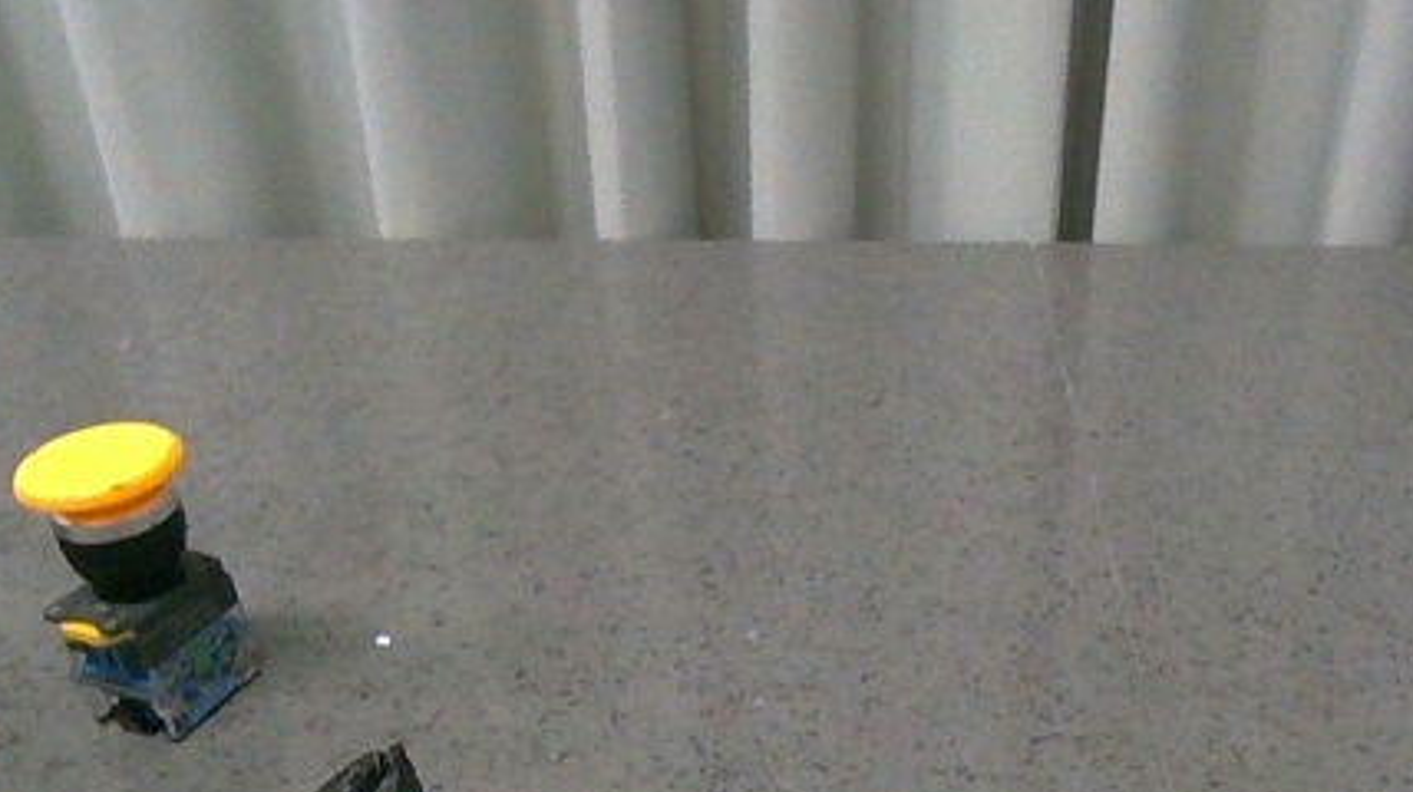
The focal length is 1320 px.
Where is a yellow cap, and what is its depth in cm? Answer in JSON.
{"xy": [97, 473], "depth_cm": 31.4}
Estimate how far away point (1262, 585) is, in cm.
40.6
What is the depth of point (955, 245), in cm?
67.2
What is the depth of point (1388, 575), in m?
0.41
